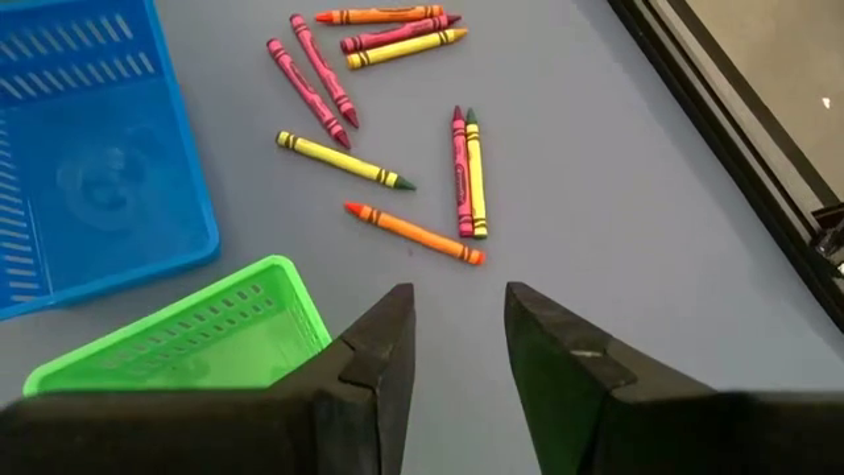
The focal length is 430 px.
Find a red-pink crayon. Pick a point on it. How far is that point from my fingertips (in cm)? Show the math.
Where the fingertips would meet: pixel (462, 309), depth ≈ 10.9 cm
Red-pink crayon: pixel (277, 50), depth ≈ 27.8 cm
Forward = object depth − fingertip depth = 27.8 − 10.9 = 16.9 cm
Right of the fingertips ≈ -10.4 cm
Down from the fingertips ≈ -14.0 cm
Straight-line distance = √(forward² + right² + down²) = √(16.9² + (-10.4)² + (-14.0)²) = 24.3 cm
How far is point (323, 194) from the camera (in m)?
0.266
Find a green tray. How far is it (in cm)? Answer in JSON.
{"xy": [235, 335], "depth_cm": 23.6}
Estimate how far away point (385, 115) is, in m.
0.287
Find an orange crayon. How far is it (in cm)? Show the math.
Pixel: (371, 215)
Opposite edges: (345, 205), (483, 260)
Apparent size = √((483 − 345)² + (260 − 205)²) = 149 px
True size ≈ 9.1 cm
Depth = focal length × true size ÷ apparent size = 430 × 9.1 ÷ 149 = 26.3 cm
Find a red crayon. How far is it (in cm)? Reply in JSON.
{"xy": [367, 40], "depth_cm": 29.2}
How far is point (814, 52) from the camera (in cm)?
160.6
